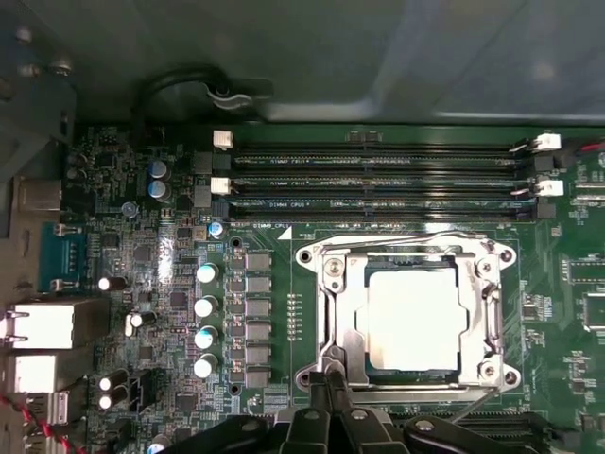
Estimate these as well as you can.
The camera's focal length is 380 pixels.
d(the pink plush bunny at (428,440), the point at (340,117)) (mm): no pink plush bunny in view
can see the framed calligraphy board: no
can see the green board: yes
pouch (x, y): not in this picture
